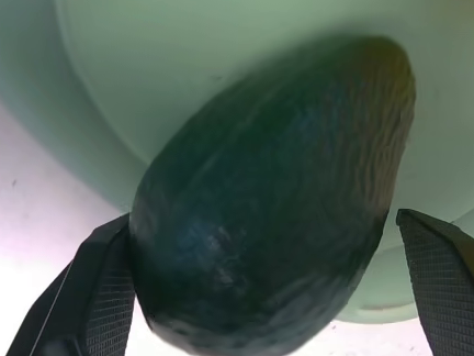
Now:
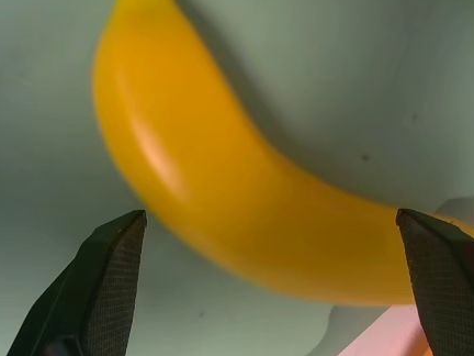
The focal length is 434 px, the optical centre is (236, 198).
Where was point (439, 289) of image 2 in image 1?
on the gripper
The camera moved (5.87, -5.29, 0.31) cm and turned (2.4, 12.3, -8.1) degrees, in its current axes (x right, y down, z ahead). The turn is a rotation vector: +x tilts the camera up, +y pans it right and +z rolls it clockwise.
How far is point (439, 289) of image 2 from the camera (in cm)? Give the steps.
Match in image 1: it moves with the camera, so can't triangulate
Estimated depth ~ 10.0 cm
